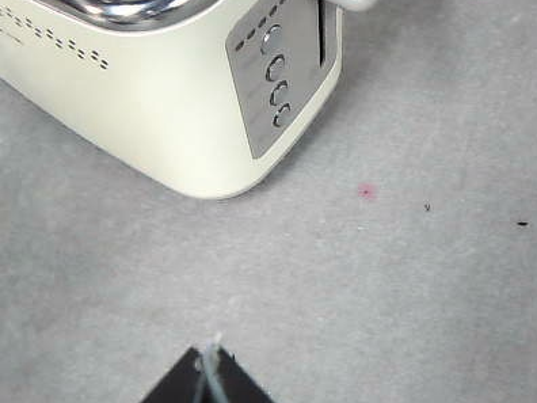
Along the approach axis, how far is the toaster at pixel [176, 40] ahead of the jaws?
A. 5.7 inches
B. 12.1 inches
A. 5.7 inches
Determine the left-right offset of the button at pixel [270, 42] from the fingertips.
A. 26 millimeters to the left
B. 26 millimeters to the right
B. 26 millimeters to the right
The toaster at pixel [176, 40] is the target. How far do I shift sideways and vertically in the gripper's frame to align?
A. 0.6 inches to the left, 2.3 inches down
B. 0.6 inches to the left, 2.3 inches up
B. 0.6 inches to the left, 2.3 inches up
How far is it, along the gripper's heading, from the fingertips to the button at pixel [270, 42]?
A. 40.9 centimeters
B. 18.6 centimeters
B. 18.6 centimeters
